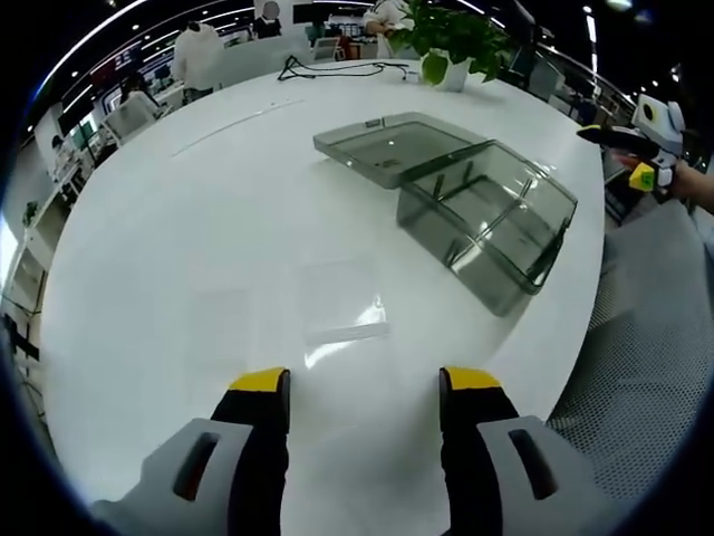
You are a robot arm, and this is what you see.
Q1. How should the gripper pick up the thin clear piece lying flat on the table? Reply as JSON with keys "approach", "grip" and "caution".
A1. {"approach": "come down low and get a fingertip under one edge, or slide the piece to the table edge first", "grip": "pinch lightly across the thin edge", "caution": "it's transparent and shiny, so confirm the edges before closing"}

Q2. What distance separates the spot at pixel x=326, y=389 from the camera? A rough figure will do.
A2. 116 mm.

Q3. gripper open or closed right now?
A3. open

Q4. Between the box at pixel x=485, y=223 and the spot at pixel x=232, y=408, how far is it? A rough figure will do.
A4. 221 mm.

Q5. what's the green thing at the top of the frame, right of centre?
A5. a leafy plant in a white pot

